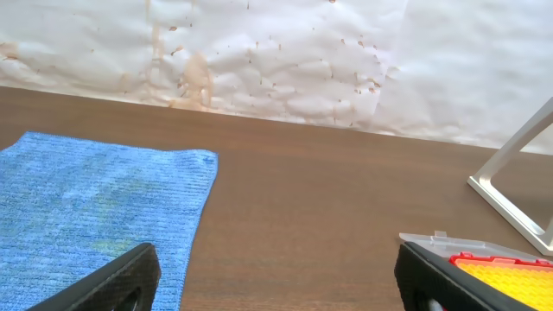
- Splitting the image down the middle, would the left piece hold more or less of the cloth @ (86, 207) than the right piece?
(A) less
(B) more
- B
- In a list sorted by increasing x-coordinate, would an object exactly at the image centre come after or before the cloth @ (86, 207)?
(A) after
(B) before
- A
